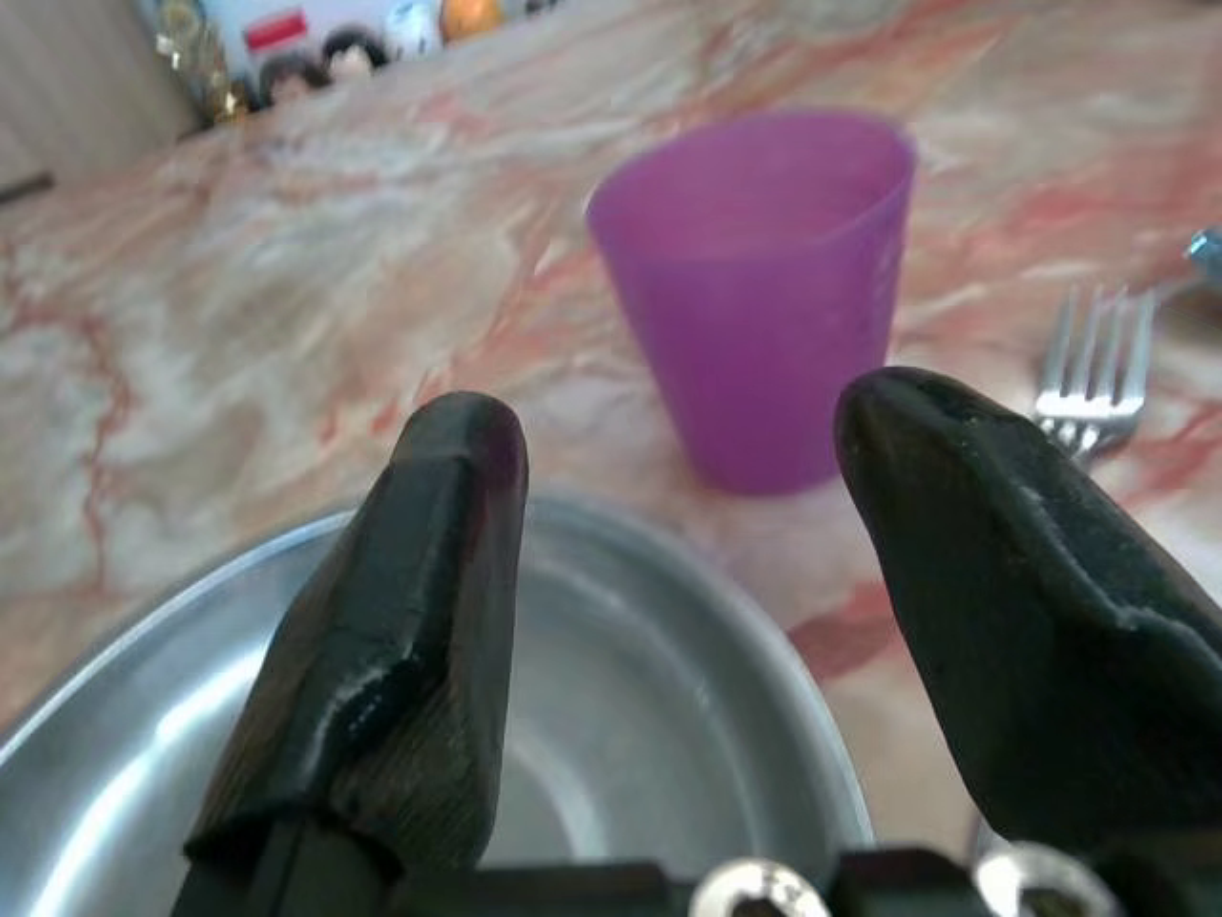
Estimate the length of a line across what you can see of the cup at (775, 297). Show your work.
Actual span ≈ 5.9 cm
Endpoints: (644, 353), (903, 245)
Span in pixels = √((903 - 644)² + (353 - 245)²) = 281 px
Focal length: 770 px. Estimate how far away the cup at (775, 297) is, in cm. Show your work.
Depth = focal length · actual span / span in pixels = 770 · 5.9 / 281 = 16.2 cm
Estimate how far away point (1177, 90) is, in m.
0.32
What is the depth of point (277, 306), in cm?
38.2
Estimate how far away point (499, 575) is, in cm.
7.5
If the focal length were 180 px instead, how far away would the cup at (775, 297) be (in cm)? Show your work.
Depth = focal length · actual span / span in pixels = 180 · 5.9 / 281 = 3.8 cm
